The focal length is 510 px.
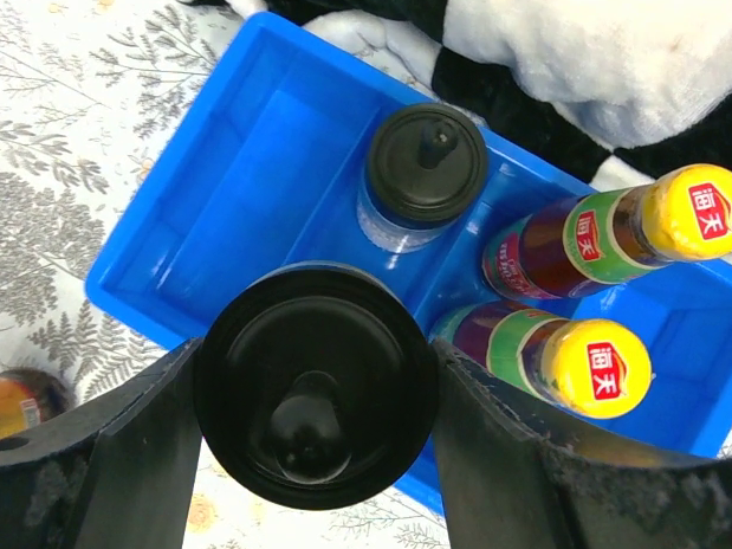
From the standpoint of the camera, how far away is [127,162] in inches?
14.50

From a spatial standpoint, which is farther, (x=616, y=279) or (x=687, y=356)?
(x=687, y=356)

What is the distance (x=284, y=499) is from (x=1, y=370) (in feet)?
1.09

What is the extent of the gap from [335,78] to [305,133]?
69 millimetres

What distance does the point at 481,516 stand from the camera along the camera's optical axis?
3.74 inches

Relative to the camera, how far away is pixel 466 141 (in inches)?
10.38

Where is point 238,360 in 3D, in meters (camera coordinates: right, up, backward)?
(-0.032, -0.021, -0.123)

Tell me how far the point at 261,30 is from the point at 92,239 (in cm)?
19.4

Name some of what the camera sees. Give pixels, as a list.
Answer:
- black-capped clear jar [316,349]

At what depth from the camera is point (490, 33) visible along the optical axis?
29.2 cm

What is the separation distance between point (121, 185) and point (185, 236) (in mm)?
67

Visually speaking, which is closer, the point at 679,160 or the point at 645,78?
the point at 645,78

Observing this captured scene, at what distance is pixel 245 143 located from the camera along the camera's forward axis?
1.216ft

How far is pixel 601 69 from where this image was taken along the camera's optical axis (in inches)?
10.95

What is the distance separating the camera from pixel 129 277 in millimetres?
304

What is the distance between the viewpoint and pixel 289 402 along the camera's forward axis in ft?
0.32

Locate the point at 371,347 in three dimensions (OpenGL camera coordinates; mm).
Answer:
(1, -18, -125)

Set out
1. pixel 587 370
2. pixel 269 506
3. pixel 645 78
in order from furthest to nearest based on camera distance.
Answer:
pixel 269 506 > pixel 645 78 > pixel 587 370
